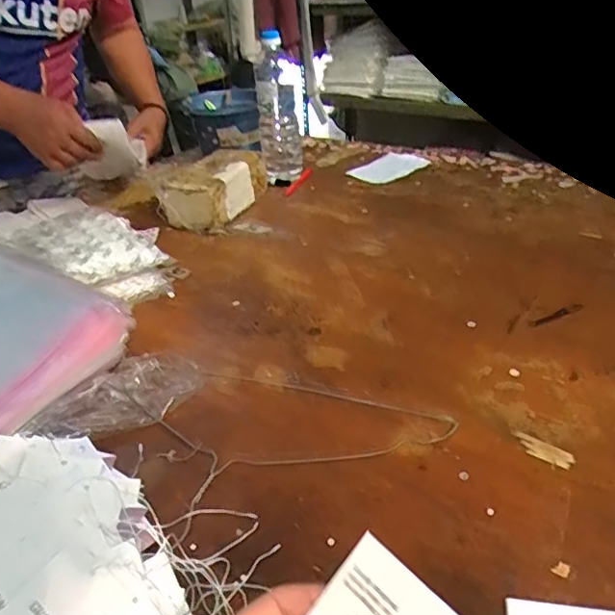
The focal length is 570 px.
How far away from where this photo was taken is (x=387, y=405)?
0.571m

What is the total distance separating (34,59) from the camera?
988 millimetres

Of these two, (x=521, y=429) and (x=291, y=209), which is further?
(x=291, y=209)

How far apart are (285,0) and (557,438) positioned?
6.711ft

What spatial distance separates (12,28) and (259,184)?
0.458 meters

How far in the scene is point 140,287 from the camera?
789 millimetres

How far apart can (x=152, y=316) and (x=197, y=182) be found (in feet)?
0.951

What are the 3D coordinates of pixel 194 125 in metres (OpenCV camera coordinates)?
(-0.227, -0.367, 1.144)

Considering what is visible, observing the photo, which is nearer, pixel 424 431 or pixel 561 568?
pixel 561 568

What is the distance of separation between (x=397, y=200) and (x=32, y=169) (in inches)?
28.65

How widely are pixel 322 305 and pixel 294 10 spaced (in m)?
1.808

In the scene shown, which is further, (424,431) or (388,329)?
(388,329)

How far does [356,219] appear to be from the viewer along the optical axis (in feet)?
3.136

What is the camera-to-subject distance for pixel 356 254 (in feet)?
2.807

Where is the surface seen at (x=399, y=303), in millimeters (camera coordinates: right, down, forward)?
(121, -5, 738)

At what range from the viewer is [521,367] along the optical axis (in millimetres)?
611

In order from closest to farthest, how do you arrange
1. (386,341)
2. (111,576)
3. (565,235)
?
1. (111,576)
2. (386,341)
3. (565,235)

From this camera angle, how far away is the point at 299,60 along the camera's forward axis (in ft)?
7.660

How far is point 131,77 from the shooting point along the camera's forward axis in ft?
3.916

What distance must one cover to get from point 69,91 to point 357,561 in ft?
3.536

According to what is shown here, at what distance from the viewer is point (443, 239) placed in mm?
862

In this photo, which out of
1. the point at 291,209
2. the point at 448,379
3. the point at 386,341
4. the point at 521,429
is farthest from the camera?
the point at 291,209

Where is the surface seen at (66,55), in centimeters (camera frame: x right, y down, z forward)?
(-44.3, -46.4, 104.7)
